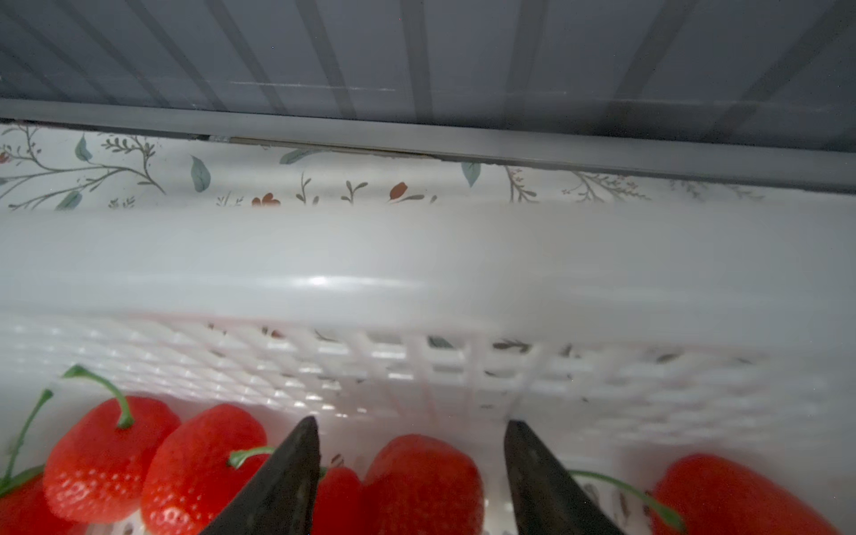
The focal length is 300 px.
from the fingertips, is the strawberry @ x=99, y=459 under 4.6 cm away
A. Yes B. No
B

